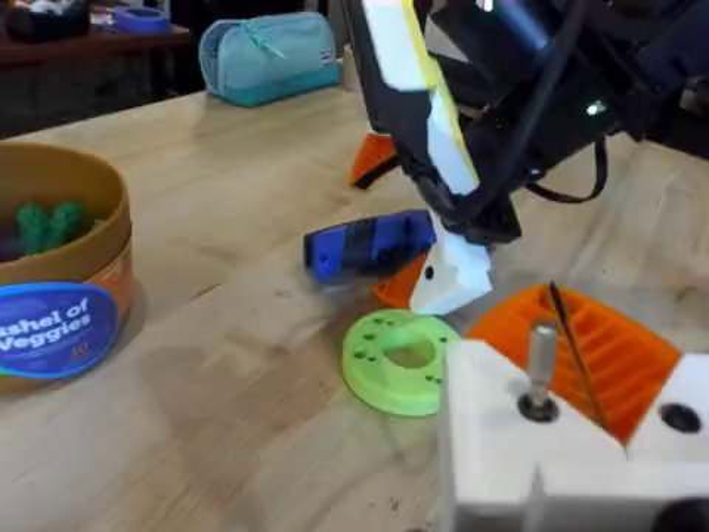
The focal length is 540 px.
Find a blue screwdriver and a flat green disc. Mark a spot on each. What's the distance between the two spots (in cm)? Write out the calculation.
Blue screwdriver: pixel (371, 243), depth ≈ 44.5 cm
Flat green disc: pixel (401, 359), depth ≈ 38.3 cm
Difference in the image plane ≈ 9.0 cm
Depth difference = 44.5 - 38.3 = 6.2 cm
Distance = sqrt(difference in the image plane^2 + depth difference^2) = sqrt(9.0^2 + 6.2^2) = 10.9 cm
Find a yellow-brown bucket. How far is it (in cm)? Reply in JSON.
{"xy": [42, 274], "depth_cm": 27.8}
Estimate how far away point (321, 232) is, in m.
0.428
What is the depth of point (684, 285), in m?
0.549
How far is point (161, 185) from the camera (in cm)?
52.4
